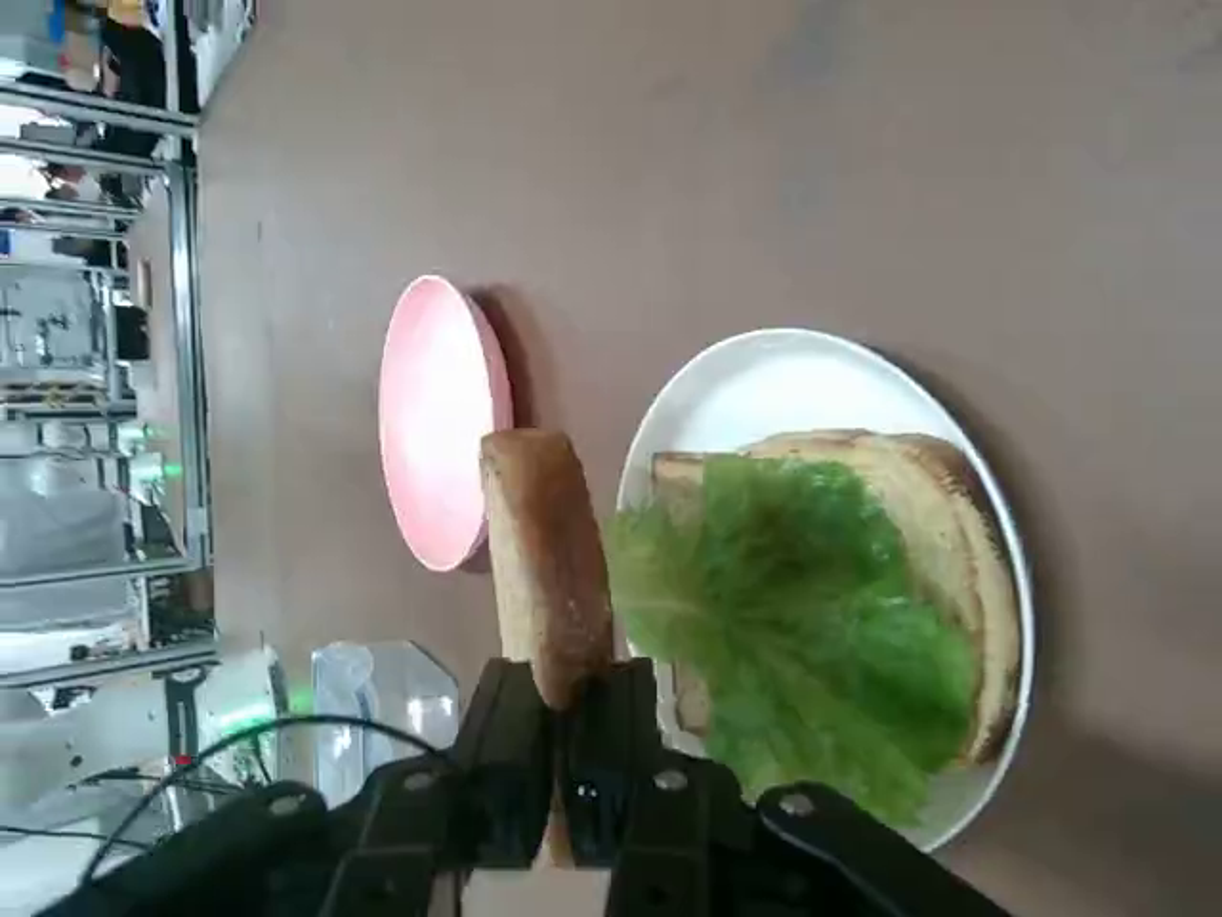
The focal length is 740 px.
The longest visible dimension of the green lettuce leaf is 118 mm.
